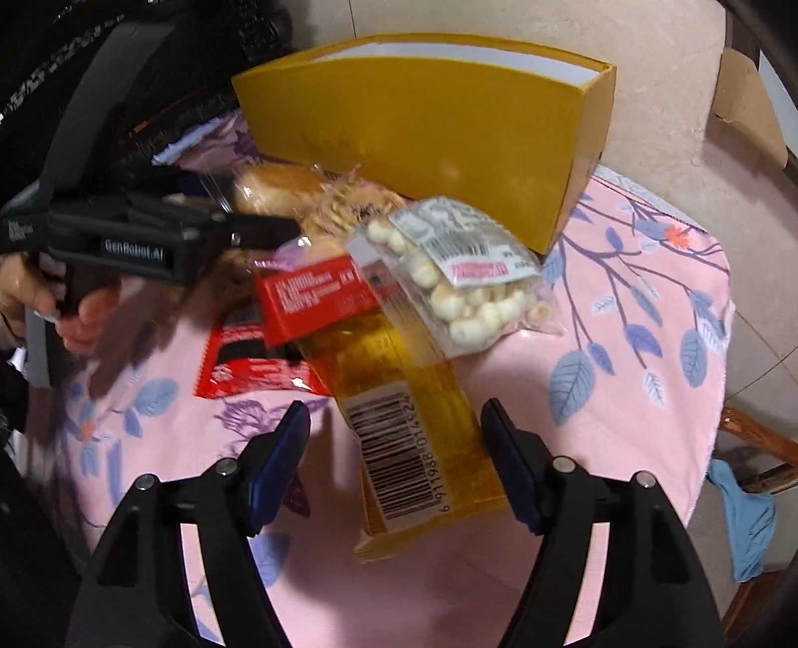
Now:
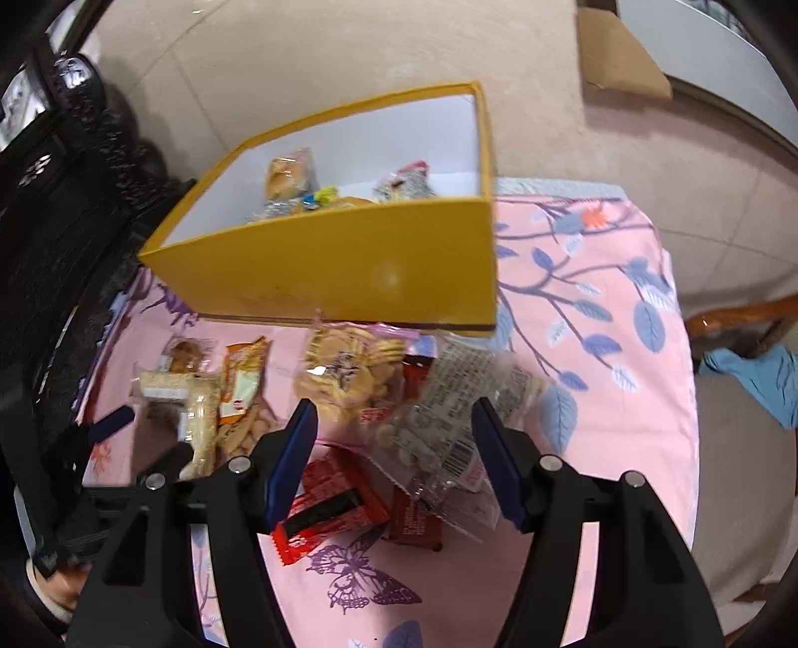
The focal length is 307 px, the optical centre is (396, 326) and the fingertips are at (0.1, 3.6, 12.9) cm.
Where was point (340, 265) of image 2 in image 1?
[415, 121]
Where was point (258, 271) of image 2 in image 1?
[336, 110]
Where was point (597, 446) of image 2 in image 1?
[600, 439]
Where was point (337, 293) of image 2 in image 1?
[396, 157]
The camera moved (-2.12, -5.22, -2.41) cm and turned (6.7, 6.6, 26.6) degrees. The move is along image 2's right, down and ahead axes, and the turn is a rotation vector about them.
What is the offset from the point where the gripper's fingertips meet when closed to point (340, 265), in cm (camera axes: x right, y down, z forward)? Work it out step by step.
In image 1: (415, 121)
Lens distortion: too large to triangulate
Depth by eye: about 17.6 cm
Right of the camera = (x - centre x) * depth / focal length = (340 - 396) * 17.6 / 307 = -3.2 cm
Down from the camera = (y - centre y) * depth / focal length = (265 - 326) * 17.6 / 307 = -3.5 cm
Offset = (right, down, depth) - fingertips = (-3.2, -3.5, 17.6) - (0.1, 3.6, 12.9) = (-3.3, -7.1, 4.7) cm
Between the fingers? no
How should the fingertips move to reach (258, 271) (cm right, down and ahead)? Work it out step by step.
In image 1: (336, 110)
Lens distortion: too large to triangulate
Depth by eye: about 20.0 cm
Right of the camera: about -9.8 cm
Down from the camera: about -3.9 cm
Offset = (right, down, depth) - fingertips = (-9.8, -3.9, 20.0) - (0.1, 3.6, 12.9) = (-9.9, -7.5, 7.1) cm
Between the fingers? no
